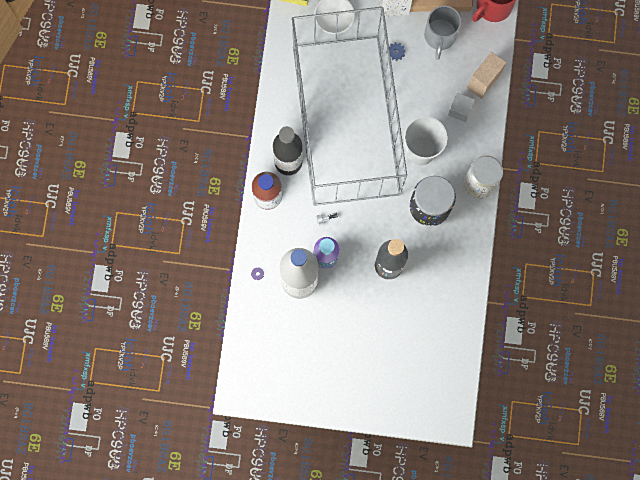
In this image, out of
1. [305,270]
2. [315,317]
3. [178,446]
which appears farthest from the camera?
[178,446]

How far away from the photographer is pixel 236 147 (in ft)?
11.968

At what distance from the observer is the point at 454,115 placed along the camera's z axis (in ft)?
9.035

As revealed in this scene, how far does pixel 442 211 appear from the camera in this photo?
8.586 ft

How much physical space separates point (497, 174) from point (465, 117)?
0.581ft

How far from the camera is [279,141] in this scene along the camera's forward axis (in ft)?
8.419

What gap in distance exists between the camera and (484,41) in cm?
280.2

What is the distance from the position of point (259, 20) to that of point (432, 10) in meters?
1.079

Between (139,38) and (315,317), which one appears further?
(139,38)

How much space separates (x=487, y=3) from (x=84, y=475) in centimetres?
167.9

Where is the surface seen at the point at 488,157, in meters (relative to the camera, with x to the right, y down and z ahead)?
(0.342, -0.167, 2.630)

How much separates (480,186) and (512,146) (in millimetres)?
1060

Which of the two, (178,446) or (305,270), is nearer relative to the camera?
(305,270)

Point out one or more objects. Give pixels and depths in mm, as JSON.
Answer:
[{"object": "cube", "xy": [461, 107], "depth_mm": 2732}, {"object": "cup", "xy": [424, 140], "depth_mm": 2757}]

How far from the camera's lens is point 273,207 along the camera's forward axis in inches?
107.05

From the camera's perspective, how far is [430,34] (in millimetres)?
2739

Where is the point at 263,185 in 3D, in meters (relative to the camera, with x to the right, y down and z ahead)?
(-0.113, -0.109, 2.603)

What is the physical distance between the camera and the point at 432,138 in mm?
2736
